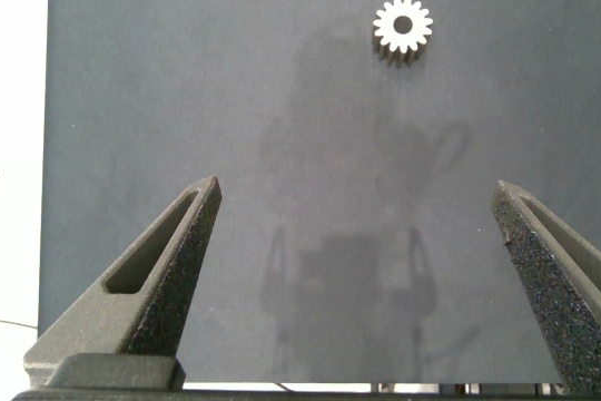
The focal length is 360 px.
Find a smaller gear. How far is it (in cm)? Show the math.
Position in the image: (401, 31)
Opposite edges: (373, 33), (431, 33)
Apparent span = 431 - 373 = 58 px
Physical span ~ 4.2 cm
Depth = focal length * physical span / apparent span = 360 * 4.2 / 58 = 26.1 cm
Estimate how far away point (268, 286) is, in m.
0.278
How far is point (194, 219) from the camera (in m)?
0.100
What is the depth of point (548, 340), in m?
0.092
